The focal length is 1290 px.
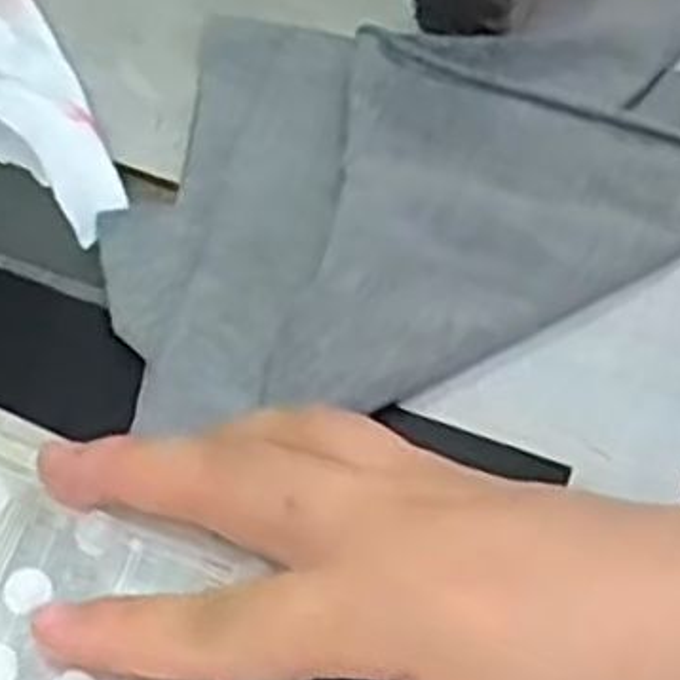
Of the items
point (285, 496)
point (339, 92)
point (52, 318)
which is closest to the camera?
point (285, 496)

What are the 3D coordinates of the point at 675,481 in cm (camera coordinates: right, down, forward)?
(8.9, 3.8, 35.6)

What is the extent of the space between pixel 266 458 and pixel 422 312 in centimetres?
8.9

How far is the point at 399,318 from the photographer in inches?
13.92

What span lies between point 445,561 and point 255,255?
148mm

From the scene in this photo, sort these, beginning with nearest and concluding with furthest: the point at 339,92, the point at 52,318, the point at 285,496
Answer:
the point at 285,496, the point at 52,318, the point at 339,92

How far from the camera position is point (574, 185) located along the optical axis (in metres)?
0.400

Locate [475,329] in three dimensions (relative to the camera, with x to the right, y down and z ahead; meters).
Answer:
(0.037, -0.003, 0.362)

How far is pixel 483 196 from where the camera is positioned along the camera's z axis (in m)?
0.382

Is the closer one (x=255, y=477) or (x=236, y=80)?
(x=255, y=477)

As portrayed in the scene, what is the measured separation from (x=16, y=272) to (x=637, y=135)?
0.641 ft

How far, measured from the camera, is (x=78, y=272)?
1.212 feet

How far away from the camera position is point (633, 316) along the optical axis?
378 mm

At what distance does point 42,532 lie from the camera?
298mm

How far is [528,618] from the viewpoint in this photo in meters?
0.248

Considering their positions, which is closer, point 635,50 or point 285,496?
point 285,496

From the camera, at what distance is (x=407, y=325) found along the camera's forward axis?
13.93 inches

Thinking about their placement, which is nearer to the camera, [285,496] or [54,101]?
[285,496]

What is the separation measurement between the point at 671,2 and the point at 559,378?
201 mm

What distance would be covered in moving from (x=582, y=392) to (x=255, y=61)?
15.4cm

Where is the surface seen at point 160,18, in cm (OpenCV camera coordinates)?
(-6.2, -11.1, 44.0)

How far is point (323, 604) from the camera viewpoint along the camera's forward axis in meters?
0.258

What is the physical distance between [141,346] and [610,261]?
0.455 feet
